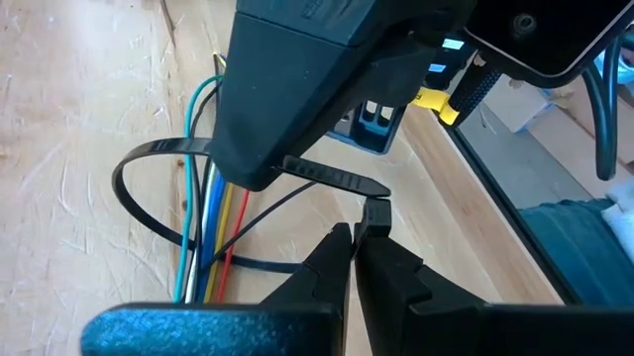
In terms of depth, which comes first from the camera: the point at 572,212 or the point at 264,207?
the point at 264,207
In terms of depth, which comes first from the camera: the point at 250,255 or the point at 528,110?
the point at 250,255
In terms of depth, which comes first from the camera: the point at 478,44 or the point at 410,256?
the point at 410,256
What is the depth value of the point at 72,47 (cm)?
around 20.1 cm
